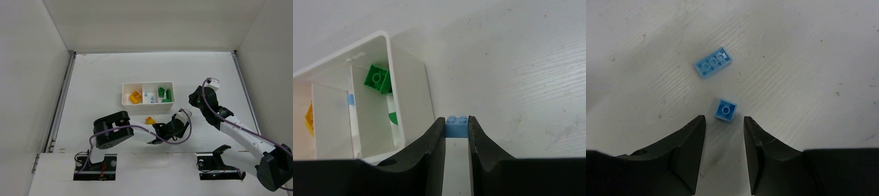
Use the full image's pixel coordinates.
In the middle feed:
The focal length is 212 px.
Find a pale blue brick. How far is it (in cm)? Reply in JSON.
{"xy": [456, 125], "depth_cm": 14.1}
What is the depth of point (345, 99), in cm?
36.6
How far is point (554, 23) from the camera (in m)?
0.257
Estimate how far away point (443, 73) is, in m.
0.308
